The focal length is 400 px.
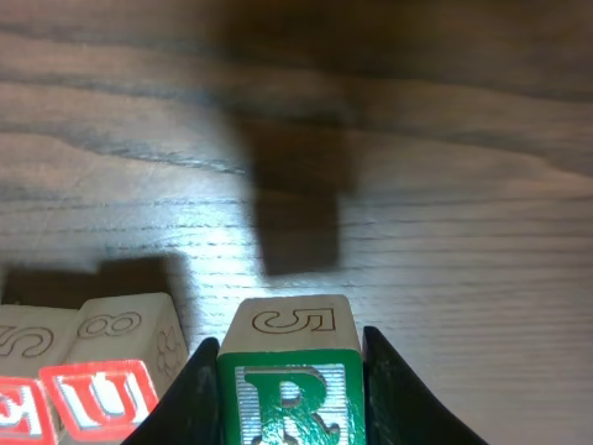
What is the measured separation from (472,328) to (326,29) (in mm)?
110

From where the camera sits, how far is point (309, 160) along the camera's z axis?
11.4cm

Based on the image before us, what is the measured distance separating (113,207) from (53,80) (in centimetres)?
3.7

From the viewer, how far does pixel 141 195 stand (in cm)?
11.6

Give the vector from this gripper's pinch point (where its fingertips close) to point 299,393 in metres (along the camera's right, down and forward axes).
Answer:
(0.005, 0.000, -0.014)

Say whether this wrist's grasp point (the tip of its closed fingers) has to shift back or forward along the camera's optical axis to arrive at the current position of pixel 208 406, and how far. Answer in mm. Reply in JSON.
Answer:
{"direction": "back", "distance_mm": 20}

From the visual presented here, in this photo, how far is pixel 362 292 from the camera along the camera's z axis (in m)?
0.134

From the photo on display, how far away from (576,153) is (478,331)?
0.066 meters

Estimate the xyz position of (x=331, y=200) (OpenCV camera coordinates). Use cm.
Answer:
(1.0, -0.6, 11.9)

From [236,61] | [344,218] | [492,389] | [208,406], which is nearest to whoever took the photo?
[208,406]

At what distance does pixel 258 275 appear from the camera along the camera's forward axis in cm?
13.0

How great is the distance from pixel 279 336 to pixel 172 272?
2.25 inches

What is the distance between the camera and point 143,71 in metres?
0.101

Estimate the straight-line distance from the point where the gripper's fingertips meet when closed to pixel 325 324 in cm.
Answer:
1.7

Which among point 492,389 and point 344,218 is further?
point 492,389

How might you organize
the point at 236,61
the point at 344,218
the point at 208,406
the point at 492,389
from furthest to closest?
the point at 492,389 → the point at 344,218 → the point at 236,61 → the point at 208,406

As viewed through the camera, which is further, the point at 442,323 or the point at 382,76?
the point at 442,323

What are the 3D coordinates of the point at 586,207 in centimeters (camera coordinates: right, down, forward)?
(8.7, -0.5, 12.3)

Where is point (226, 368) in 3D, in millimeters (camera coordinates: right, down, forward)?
(-14, 30, 81)

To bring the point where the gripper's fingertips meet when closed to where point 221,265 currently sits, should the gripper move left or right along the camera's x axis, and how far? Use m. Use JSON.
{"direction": "left", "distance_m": 0.020}

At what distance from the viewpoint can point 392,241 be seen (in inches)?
4.96

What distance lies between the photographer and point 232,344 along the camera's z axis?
83 millimetres

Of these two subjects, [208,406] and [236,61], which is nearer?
[208,406]

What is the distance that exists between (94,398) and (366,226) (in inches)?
3.64

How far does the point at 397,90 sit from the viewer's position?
0.349 ft

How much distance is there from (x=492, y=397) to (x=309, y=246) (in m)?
0.099

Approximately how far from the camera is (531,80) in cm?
10.7
